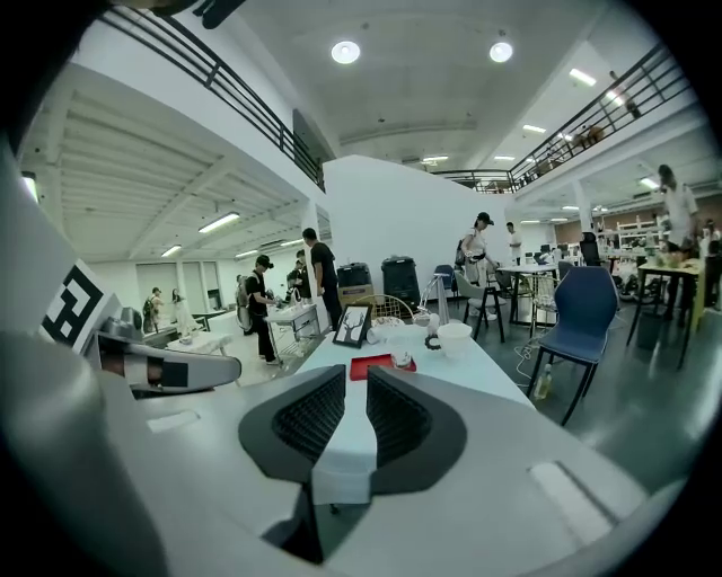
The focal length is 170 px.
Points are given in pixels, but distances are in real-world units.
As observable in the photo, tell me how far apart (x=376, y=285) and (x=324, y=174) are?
2750 mm

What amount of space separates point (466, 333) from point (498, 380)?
0.162 meters

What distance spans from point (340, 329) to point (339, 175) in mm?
3681

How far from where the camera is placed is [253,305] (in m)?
2.229

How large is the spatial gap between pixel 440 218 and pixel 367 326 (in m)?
3.211

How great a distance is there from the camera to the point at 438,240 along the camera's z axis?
10.233 feet

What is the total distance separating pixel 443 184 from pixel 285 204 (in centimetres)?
334.2

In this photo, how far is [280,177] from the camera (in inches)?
77.76

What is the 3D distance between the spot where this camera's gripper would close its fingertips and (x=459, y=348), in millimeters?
479

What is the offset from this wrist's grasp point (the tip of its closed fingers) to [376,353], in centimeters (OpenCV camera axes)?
(6.8, 19.8, 49.7)

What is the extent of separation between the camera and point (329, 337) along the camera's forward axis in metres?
0.813

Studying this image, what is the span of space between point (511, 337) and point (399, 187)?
10.404 feet

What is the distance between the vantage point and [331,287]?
2.465 meters

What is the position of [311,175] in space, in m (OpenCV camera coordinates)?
(-1.016, -2.354, 3.215)

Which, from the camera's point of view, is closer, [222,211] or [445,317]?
[445,317]

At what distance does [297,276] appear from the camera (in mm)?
3026

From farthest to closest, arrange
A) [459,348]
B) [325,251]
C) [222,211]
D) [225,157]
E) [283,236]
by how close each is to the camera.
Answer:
1. [283,236]
2. [222,211]
3. [325,251]
4. [225,157]
5. [459,348]

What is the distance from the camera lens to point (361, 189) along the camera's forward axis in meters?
3.269

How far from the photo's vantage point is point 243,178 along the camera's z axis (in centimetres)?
203.9

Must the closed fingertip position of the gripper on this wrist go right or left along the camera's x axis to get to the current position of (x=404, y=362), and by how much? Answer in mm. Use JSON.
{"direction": "right", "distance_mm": 136}

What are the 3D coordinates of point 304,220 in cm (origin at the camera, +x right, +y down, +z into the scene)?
(-98.3, -115.4, 284.6)

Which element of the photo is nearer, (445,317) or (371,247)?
(445,317)

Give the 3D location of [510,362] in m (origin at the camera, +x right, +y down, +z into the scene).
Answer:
(1.383, 0.708, 1.187)

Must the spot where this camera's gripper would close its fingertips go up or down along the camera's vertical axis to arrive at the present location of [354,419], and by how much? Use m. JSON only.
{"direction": "down", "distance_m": 0.241}

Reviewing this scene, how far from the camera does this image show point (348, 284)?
115.39 inches

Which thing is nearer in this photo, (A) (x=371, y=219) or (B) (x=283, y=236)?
(A) (x=371, y=219)

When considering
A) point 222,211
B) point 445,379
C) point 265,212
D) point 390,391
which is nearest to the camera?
point 390,391
